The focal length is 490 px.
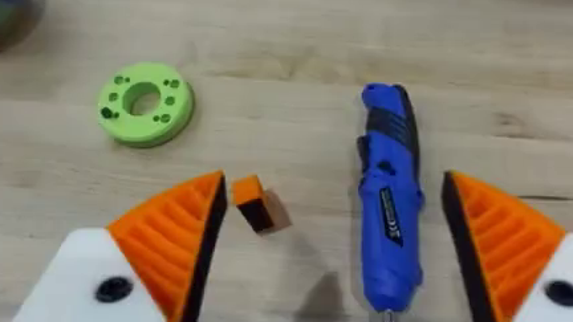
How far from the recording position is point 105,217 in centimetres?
46.3

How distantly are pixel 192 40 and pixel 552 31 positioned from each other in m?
0.38

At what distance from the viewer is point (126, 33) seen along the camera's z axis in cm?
54.1

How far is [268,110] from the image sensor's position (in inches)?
19.12

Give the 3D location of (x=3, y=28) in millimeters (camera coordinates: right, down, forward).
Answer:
(-299, -141, 538)

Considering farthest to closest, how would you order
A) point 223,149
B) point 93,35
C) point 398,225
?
point 93,35 → point 223,149 → point 398,225

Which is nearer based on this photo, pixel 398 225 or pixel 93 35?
pixel 398 225

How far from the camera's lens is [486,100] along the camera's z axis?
1.517 feet

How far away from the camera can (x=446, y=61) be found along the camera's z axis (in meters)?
0.48

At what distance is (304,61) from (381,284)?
0.24 meters

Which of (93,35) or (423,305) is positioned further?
(93,35)

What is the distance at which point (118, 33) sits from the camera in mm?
542

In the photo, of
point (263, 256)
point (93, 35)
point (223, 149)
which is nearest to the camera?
point (263, 256)

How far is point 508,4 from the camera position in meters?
0.50

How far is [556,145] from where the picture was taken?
17.19 inches

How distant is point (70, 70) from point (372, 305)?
1.281ft

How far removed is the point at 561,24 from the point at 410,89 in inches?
7.06

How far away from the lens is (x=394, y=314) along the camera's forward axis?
0.40 metres

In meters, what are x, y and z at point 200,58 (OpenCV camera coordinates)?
(-0.089, -0.108, 0.518)

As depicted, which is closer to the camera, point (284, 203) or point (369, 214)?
point (369, 214)

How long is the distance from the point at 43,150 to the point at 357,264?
325 millimetres

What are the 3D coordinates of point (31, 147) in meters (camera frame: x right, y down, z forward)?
(-0.250, -0.013, 0.499)

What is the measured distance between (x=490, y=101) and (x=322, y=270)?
0.760 ft
